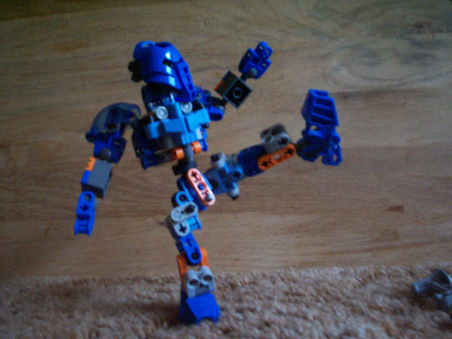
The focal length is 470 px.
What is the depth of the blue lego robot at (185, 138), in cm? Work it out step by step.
Edge pixels: (336, 111), (179, 314)
True size ≈ 14.9 cm
Apparent size = √((336 - 179)² + (314 - 111)²) = 257 px
Depth = focal length · true size / apparent size = 470 · 14.9 / 257 = 27.2 cm
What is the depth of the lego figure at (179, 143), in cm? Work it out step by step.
Edge pixels: (337, 113), (180, 313)
True size ≈ 14.8 cm
Apparent size = √((337 - 180)² + (313 - 113)²) = 254 px
Depth = focal length · true size / apparent size = 470 · 14.8 / 254 = 27.4 cm
